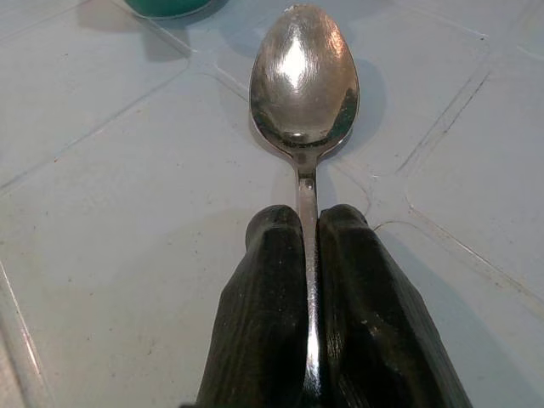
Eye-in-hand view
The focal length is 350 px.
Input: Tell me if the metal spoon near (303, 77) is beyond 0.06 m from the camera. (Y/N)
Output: Y
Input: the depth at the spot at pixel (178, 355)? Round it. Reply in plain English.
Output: Approximately 0.09 m.
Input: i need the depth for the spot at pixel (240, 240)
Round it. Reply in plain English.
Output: Estimated at 0.11 m.
